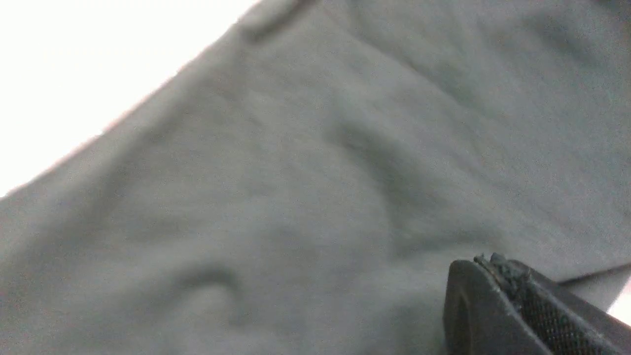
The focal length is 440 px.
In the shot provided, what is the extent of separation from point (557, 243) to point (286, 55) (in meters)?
0.157

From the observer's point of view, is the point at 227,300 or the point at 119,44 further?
the point at 119,44

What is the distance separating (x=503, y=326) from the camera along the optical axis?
0.088m

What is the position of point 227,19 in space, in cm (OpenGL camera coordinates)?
(-4.8, 8.8, -24.0)

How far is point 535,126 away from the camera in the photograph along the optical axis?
0.218 meters

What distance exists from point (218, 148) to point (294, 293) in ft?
0.254

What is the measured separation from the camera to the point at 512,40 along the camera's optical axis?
233 millimetres

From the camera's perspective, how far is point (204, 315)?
0.186m

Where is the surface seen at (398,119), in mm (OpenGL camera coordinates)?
(40, 31, -220)

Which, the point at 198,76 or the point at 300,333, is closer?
the point at 300,333

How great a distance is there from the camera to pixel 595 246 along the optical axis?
0.646ft

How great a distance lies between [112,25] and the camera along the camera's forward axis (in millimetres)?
237

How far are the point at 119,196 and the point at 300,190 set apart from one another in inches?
3.20

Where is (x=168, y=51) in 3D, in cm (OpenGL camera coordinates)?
(-7.7, 6.8, -23.2)

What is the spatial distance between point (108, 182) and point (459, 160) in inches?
6.42

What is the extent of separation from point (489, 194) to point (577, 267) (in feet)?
0.154

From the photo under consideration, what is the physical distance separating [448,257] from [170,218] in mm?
125

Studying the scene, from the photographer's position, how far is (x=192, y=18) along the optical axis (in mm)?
240

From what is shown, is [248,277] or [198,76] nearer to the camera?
[248,277]

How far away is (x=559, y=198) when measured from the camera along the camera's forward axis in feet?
0.675

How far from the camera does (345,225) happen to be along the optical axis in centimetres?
19.9
